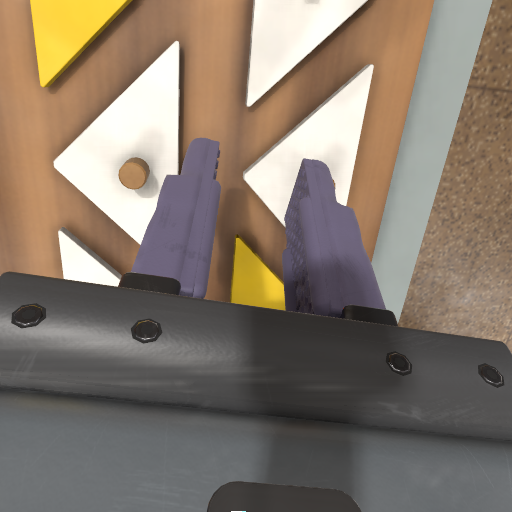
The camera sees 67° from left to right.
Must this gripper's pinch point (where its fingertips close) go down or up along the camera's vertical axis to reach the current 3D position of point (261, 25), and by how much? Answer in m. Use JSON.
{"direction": "up", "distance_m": 0.071}

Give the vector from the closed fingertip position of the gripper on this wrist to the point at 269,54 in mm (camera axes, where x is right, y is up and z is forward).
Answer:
(7, 61, 22)

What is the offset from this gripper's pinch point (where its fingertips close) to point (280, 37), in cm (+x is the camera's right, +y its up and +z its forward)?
(1.1, 6.8, 2.0)

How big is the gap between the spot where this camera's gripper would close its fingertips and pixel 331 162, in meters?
0.064

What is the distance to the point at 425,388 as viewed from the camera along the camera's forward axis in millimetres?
64

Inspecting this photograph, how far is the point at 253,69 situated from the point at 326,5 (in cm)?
4.1

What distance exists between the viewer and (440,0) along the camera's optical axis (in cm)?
18.5

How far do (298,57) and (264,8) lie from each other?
0.96 inches

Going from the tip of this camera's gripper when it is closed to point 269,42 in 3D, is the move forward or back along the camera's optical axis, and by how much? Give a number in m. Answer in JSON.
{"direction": "forward", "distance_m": 0.020}

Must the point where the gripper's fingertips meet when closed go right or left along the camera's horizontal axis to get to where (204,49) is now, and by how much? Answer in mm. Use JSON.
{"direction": "left", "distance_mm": 23}

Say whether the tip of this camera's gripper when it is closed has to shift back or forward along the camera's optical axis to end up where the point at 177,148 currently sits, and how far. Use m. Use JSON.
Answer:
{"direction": "forward", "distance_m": 0.033}

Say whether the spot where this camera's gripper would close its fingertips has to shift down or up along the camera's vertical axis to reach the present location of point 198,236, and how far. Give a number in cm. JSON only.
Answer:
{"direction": "down", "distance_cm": 2.4}

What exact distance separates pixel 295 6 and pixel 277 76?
0.093 feet

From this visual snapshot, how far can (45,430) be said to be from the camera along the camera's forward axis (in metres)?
0.047

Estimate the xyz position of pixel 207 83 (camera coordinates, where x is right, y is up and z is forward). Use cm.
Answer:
(-2.3, 8.1, 17.9)

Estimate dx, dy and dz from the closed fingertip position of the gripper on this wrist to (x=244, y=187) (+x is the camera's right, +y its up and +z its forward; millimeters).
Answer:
(-5, 7, 52)

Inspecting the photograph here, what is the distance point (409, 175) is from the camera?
0.221 meters

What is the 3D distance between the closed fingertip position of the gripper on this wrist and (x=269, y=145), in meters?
0.052

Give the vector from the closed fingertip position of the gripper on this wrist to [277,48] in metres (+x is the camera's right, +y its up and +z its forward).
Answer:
(0.010, 0.064, 0.021)

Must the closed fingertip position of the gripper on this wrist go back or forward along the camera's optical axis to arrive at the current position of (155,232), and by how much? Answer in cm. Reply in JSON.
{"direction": "back", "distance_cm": 5.7}
